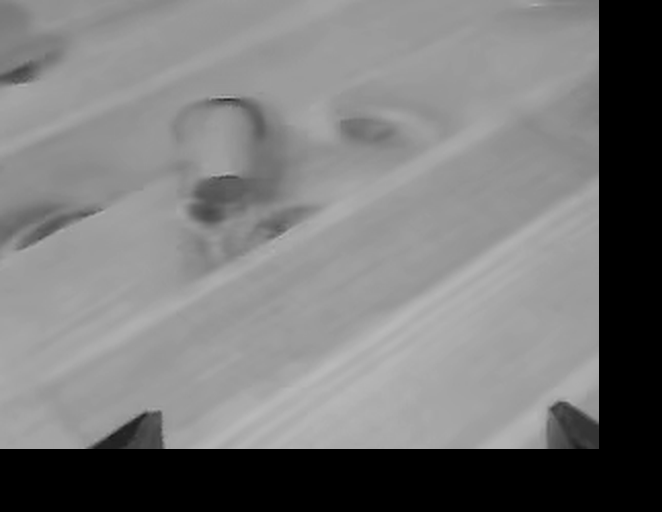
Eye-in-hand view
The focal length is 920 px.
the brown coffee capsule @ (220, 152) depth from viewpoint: 31.7 centimeters
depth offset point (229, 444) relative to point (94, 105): -10.7 centimeters
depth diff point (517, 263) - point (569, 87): -6.4 centimeters
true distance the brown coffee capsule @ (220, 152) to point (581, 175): 12.1 centimeters
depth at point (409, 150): 31.5 centimeters
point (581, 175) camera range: 30.3 centimeters
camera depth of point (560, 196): 29.6 centimeters
